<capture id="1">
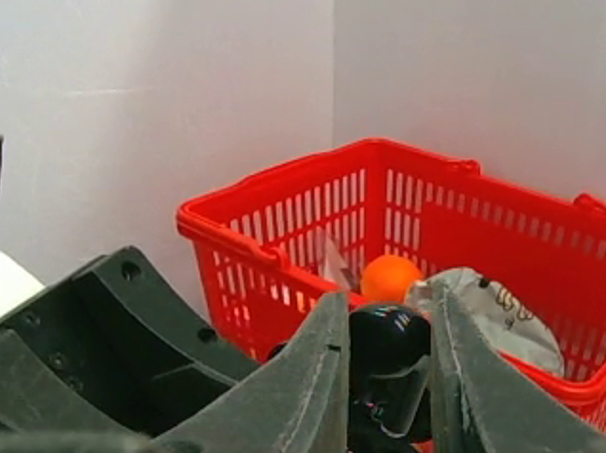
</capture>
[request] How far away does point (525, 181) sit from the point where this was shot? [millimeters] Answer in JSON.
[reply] {"estimate_mm": 833}
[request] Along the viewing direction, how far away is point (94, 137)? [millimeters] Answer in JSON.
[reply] {"estimate_mm": 829}
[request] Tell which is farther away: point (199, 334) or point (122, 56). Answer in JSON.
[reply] {"estimate": "point (122, 56)"}
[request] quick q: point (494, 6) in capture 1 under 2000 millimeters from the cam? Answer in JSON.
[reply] {"estimate": true}
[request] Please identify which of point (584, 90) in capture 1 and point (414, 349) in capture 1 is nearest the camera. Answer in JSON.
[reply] {"estimate": "point (414, 349) in capture 1"}
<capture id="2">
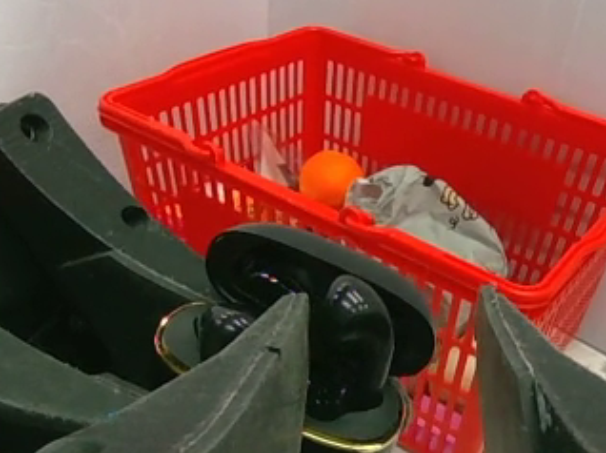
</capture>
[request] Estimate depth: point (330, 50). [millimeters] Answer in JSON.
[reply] {"estimate_mm": 877}
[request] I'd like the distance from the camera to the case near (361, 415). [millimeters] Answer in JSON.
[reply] {"estimate_mm": 150}
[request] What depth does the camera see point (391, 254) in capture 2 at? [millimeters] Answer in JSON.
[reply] {"estimate_mm": 528}
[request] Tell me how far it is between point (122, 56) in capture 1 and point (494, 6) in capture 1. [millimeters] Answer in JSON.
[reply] {"estimate_mm": 403}
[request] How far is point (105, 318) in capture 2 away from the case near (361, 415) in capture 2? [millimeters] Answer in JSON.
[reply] {"estimate_mm": 71}
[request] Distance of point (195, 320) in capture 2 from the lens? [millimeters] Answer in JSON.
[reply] {"estimate_mm": 168}
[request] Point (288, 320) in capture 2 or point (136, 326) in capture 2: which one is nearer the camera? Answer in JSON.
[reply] {"estimate": "point (288, 320) in capture 2"}
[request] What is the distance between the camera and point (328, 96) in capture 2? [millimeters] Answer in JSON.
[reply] {"estimate_mm": 906}
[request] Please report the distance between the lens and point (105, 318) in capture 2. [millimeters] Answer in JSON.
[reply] {"estimate_mm": 187}
